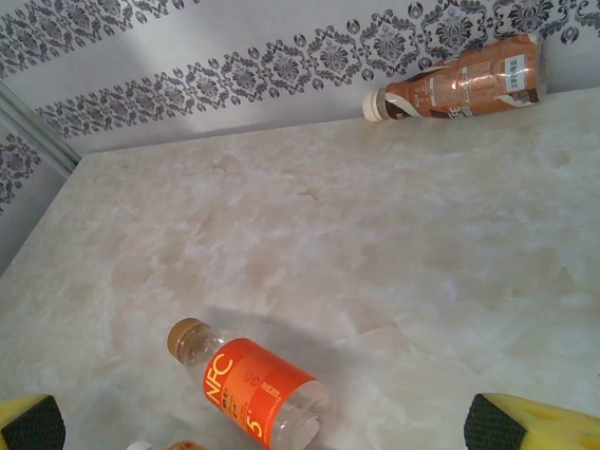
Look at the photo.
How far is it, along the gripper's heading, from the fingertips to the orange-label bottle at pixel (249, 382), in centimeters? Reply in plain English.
The fingertips would draw level with the orange-label bottle at pixel (249, 382) after a forward move of 15.2 cm.

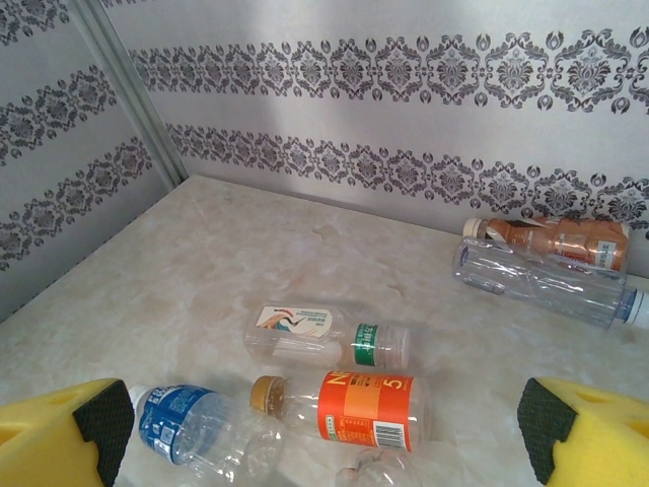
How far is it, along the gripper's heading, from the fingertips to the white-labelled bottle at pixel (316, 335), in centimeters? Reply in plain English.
The fingertips would draw level with the white-labelled bottle at pixel (316, 335) after a forward move of 23.7 cm.

